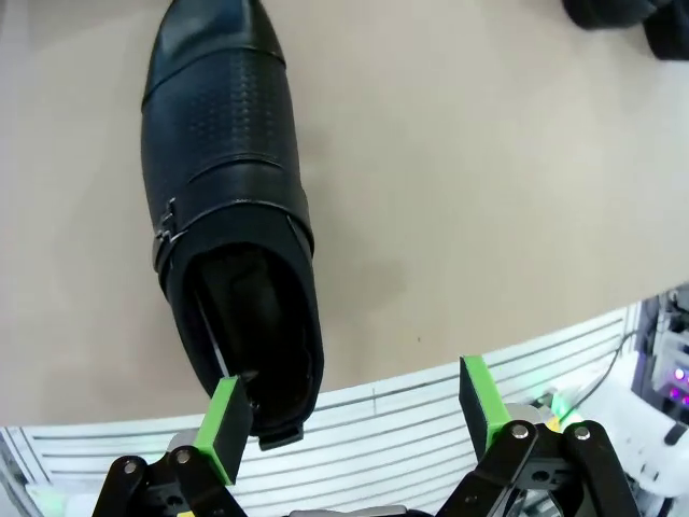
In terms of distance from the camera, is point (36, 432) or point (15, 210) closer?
point (15, 210)

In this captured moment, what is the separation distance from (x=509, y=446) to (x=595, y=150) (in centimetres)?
33.8

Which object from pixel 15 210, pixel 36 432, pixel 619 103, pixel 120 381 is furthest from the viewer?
pixel 36 432

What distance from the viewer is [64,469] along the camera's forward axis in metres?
0.377

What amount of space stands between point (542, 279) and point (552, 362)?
0.968 ft

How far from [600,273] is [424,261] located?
212mm

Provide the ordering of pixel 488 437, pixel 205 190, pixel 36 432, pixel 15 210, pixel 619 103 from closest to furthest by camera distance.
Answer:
1. pixel 488 437
2. pixel 205 190
3. pixel 15 210
4. pixel 619 103
5. pixel 36 432

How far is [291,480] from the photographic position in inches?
18.36

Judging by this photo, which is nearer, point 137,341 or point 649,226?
point 137,341

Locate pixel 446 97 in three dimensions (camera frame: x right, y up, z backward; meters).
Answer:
(0.071, 0.122, -0.264)

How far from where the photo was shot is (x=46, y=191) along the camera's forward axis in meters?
0.204

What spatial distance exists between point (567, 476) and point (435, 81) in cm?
25.9

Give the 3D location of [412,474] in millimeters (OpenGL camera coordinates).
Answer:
(94, -311, -519)

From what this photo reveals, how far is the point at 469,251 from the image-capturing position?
0.296m

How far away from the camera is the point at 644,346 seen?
71.63 inches

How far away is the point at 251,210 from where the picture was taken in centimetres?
15.6

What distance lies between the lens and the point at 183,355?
255 mm

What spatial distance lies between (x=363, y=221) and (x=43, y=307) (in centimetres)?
24.1

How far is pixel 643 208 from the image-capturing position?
1.149 feet

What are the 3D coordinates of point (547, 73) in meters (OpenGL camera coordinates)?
(0.172, 0.166, -0.282)

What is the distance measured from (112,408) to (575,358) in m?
0.633

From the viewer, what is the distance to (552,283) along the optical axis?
32.9cm

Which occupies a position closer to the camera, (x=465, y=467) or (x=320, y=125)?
(x=320, y=125)
